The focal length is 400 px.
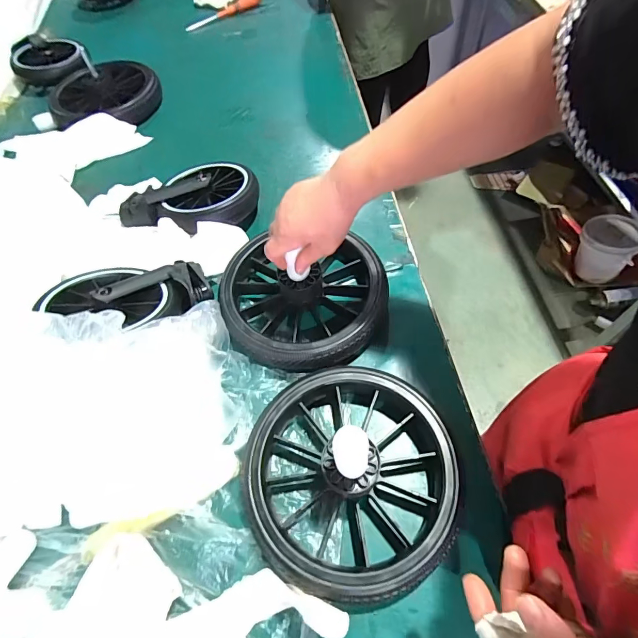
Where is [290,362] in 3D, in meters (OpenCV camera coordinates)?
(-0.035, 0.053, 0.492)

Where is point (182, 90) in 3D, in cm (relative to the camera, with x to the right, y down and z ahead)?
(-28.7, -48.0, 83.8)

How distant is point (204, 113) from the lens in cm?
81.8

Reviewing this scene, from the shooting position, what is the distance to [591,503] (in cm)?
25.0

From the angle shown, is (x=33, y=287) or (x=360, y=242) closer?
(x=360, y=242)

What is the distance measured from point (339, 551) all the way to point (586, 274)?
130.8 cm

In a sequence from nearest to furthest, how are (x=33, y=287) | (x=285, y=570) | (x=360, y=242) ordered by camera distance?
(x=285, y=570) → (x=360, y=242) → (x=33, y=287)

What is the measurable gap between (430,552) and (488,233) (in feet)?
4.150

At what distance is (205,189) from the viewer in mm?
629

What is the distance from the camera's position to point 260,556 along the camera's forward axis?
1.319 ft

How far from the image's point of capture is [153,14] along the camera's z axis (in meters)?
1.013

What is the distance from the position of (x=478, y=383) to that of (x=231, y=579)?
102.0 centimetres

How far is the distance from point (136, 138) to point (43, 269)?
31.0 centimetres

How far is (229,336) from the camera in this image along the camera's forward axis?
0.505 m

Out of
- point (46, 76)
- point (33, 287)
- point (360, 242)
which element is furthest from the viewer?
point (46, 76)

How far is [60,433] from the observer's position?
472mm

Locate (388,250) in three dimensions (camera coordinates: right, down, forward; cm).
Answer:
(10.6, -10.4, 60.6)

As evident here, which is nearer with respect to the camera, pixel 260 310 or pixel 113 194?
pixel 260 310

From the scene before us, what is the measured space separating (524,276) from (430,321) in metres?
1.004

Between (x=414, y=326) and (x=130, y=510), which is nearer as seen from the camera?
(x=130, y=510)

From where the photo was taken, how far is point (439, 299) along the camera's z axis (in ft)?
4.471

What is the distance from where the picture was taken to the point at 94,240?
63.6cm

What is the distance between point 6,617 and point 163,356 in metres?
0.282
